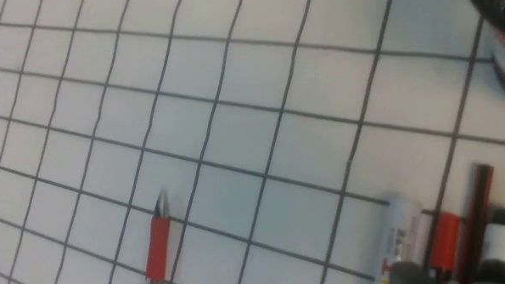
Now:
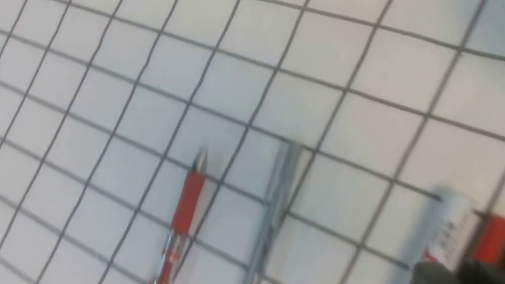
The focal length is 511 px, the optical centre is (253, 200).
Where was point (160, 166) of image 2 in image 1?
[128, 215]
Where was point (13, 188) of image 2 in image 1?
[2, 260]
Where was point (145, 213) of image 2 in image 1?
[123, 265]
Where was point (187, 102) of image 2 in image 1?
[141, 148]
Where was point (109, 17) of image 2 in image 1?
[59, 79]
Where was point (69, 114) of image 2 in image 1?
[38, 179]
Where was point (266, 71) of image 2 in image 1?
[206, 105]
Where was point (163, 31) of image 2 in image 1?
[108, 84]
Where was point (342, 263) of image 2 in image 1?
[309, 283]
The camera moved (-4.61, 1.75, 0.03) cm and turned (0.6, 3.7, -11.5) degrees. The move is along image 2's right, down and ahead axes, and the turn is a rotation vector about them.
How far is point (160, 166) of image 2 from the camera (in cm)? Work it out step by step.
Same point in image 1: (128, 215)
Lens distortion: small
Corrected for the turn = (128, 215) rotated by (-0.6, -3.7, 11.5) degrees = (92, 192)
Parallax in x = 92 - 160 = -68 px
Pixels from centre = 92 - 253 = -161 px
Depth = (focal length * move right - pixels from centre * move ahead) / parallax = (511 * (-4.61) - (-161) * 0.03) / (-68) = (-2355.71 - (-4.83)) / (-68) = -2350.88 / (-68) = 34.6 cm
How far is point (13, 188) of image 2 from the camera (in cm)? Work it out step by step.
Same point in image 1: (2, 260)
Lens distortion: small
Corrected for the turn = (2, 260) rotated by (-0.6, -3.7, 11.5) degrees = (-48, 211)
Parallax in x = -48 - 13 = -61 px
Pixels from centre = -48 - 253 = -301 px
Depth = (focal length * move right - pixels from centre * move ahead) / parallax = (511 * (-4.61) - (-301) * 0.03) / (-61) = (-2355.71 - (-9.03)) / (-61) = -2346.68 / (-61) = 38.5 cm
